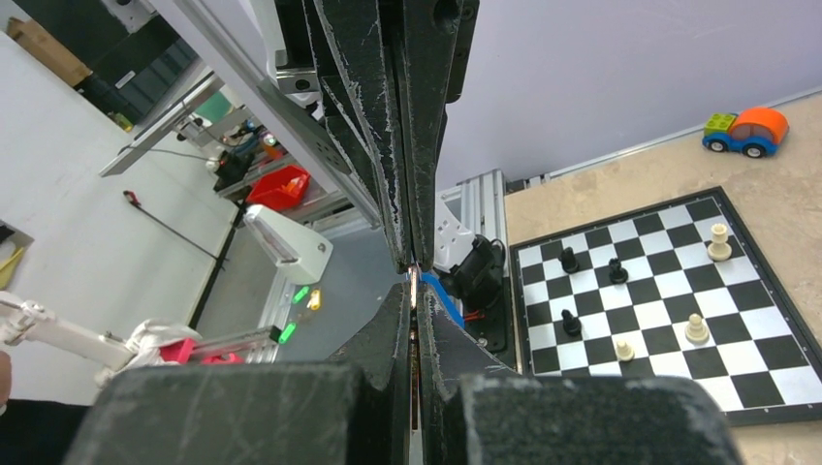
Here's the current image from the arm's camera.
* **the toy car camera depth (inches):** 24
